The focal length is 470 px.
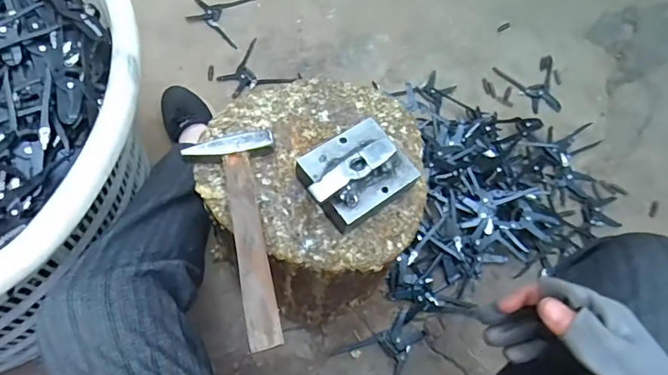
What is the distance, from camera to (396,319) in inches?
28.58

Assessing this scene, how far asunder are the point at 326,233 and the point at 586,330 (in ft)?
0.777

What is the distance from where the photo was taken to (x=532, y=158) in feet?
2.779

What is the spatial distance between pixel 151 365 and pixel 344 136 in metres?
0.268

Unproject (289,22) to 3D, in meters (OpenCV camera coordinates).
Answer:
(-0.094, -0.349, 0.989)

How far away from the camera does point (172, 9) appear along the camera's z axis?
3.439 feet

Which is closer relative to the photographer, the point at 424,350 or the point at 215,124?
the point at 215,124

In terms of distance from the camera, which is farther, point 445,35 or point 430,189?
point 445,35

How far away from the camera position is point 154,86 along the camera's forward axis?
0.886m

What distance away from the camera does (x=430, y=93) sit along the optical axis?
0.913m

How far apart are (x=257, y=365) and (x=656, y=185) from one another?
2.509 ft

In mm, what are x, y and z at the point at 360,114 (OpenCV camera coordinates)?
(30, -82, 521)

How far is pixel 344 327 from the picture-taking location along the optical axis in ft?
2.382

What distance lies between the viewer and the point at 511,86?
93.3 cm

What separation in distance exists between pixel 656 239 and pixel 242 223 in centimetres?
35.4

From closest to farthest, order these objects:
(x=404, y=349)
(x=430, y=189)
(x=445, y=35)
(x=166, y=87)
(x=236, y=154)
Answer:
1. (x=236, y=154)
2. (x=404, y=349)
3. (x=430, y=189)
4. (x=166, y=87)
5. (x=445, y=35)

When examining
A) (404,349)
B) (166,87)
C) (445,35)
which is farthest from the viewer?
(445,35)

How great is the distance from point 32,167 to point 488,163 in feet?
2.165

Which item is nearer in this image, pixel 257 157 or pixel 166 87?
pixel 257 157

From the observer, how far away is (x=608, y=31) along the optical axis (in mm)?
1035

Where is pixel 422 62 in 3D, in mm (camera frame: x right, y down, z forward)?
(180, -255, 946)

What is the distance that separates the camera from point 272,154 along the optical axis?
19.11 inches

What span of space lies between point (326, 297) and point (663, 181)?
2.240ft
